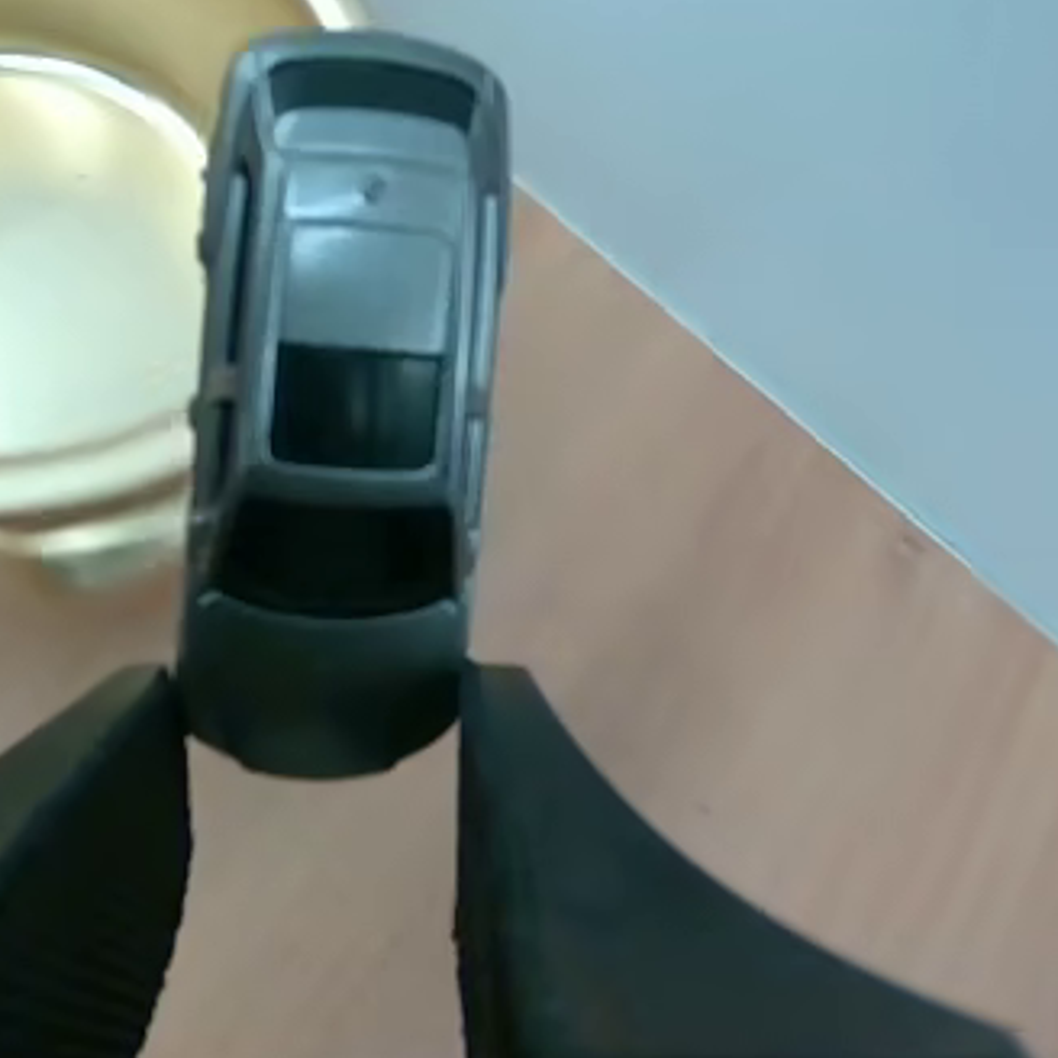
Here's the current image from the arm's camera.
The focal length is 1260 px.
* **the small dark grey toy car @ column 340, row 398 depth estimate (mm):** 106
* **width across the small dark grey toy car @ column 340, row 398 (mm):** 25
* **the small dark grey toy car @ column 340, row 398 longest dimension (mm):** 66
